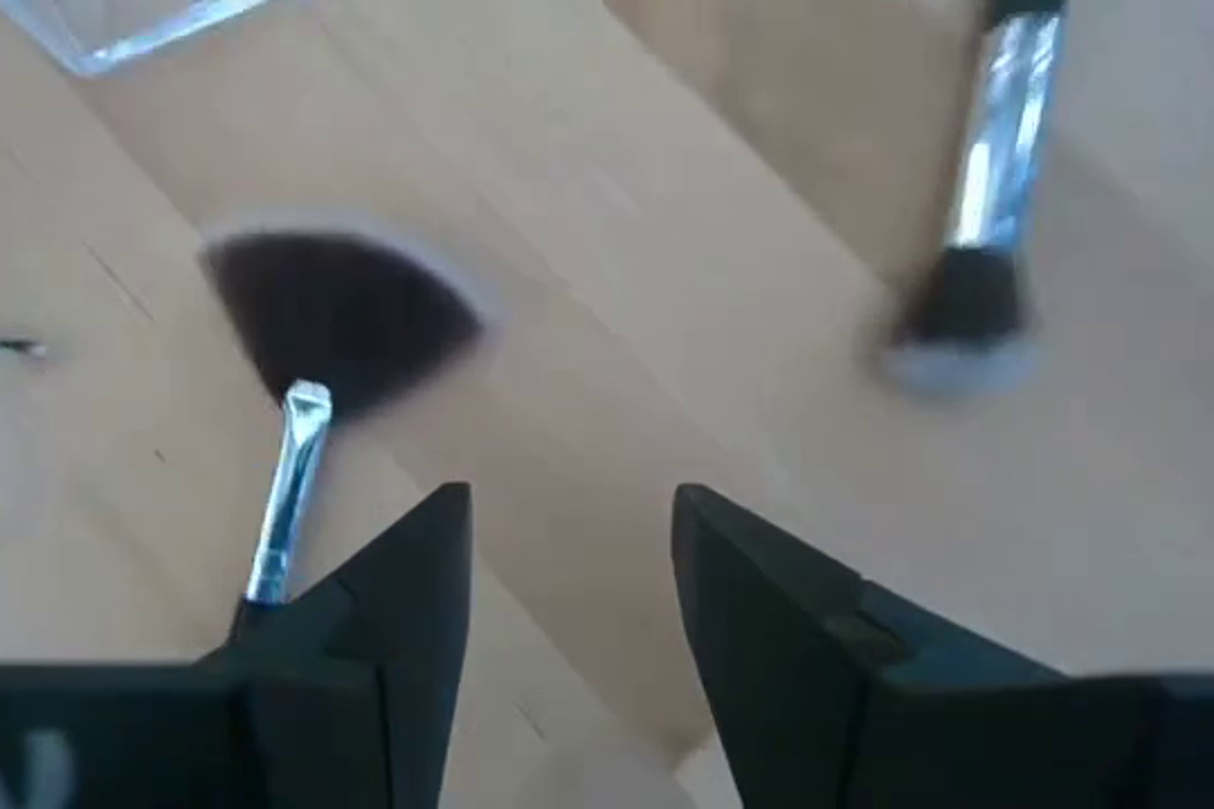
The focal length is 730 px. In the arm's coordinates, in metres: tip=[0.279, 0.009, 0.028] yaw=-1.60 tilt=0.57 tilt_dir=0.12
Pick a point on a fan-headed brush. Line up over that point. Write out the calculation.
Fan-headed brush: pixel (340, 311)
Spot straight below the gripper: (581, 535)
Gap right in the image ~ -0.047 m
Gap up in the image ~ 0.043 m
Image right, in the arm's axes = (cos(yaw), sin(yaw)) = (cos(-1.60), sin(-1.60)) = (-0.029, -1.000)
Image up, in the arm's axes = (-sin(yaw), cos(yaw)) = (1.000, -0.029)
Move = gap right * image right + gap up * image up = -0.047 * (-0.029, -1.000) + 0.043 * (1.000, -0.029) = (0.044, 0.046) m
Goal = tip + move = (0.279, 0.009) + (0.044, 0.046) = (0.323, 0.055) m
Length of the move = sqrt(0.044**2 + 0.046**2) = 0.064 m
Lined up to begin with (within 0.02 m)? 0.064 >= 0.02, so no
